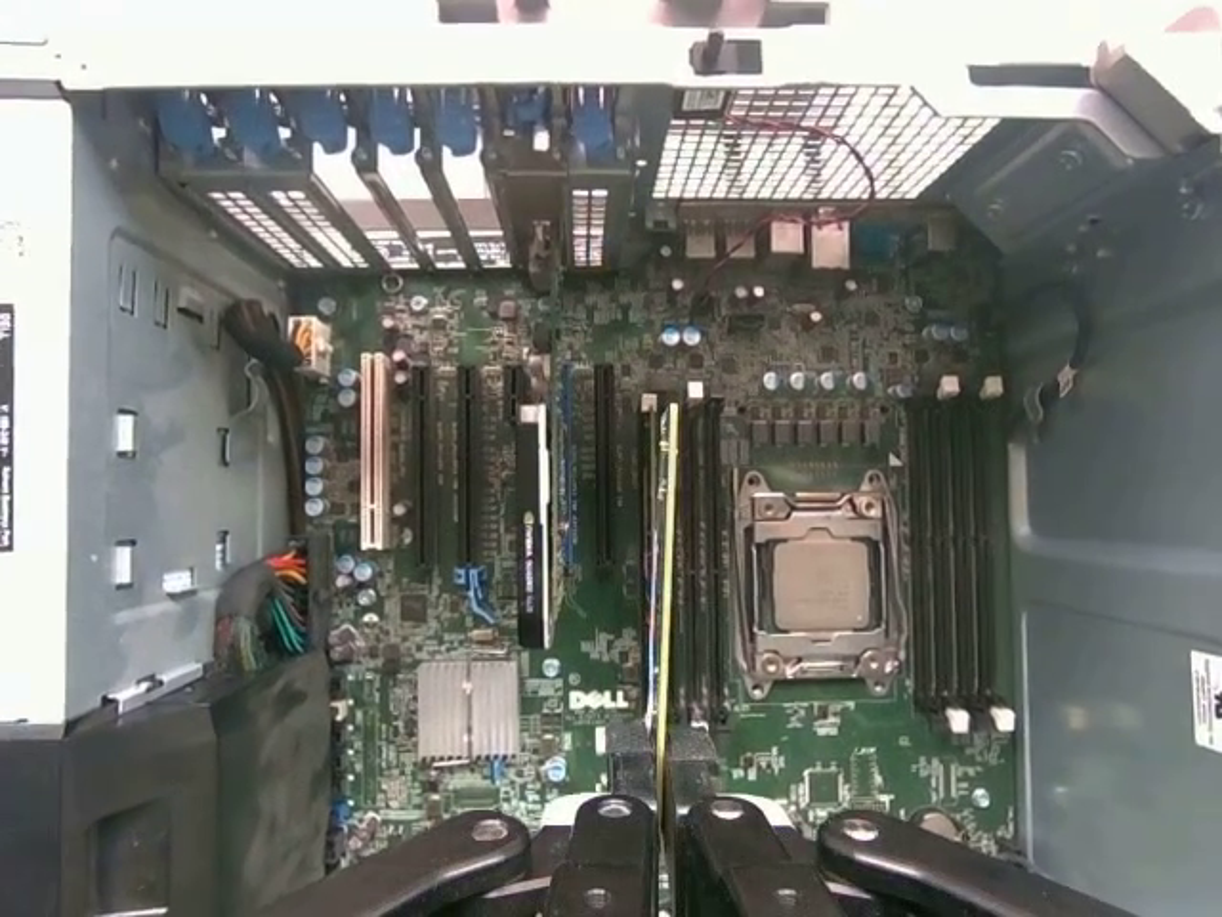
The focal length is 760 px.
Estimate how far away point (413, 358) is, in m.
0.344
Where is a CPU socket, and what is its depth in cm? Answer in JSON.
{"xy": [821, 610], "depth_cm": 33.8}
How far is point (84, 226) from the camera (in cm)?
20.3
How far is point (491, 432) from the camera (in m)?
0.343
